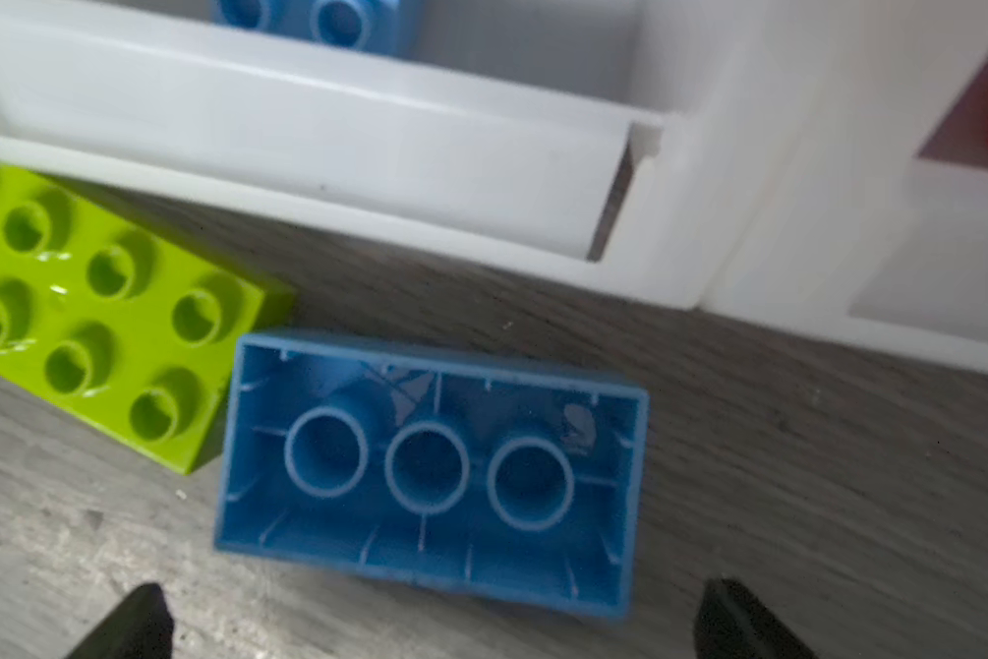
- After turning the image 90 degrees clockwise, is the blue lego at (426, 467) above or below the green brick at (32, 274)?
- Below.
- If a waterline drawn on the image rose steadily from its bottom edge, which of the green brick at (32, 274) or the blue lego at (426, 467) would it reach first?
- The blue lego.
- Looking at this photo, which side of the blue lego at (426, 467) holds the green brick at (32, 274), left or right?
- Left.
